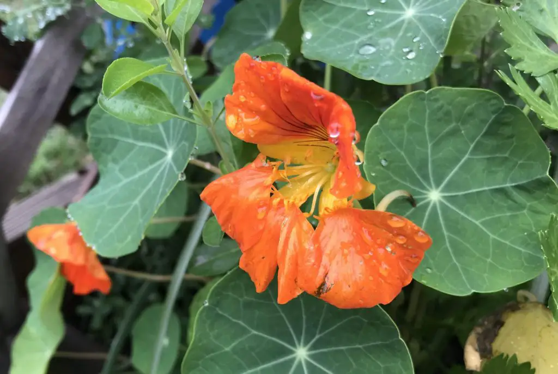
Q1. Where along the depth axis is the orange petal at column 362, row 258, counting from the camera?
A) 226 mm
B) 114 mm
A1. B)

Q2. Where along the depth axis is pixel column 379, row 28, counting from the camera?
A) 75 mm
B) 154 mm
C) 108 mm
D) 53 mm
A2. B)

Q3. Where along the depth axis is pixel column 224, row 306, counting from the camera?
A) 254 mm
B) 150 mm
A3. B)

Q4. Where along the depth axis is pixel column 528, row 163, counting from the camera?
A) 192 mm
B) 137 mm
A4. B)

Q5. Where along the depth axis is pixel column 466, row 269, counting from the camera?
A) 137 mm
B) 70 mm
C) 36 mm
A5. A)

